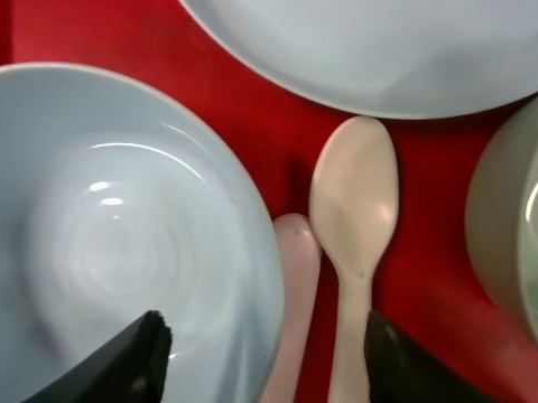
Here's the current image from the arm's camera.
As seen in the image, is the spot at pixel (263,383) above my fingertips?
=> No.
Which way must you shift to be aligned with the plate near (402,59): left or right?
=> Right.
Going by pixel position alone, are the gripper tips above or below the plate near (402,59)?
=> Below.
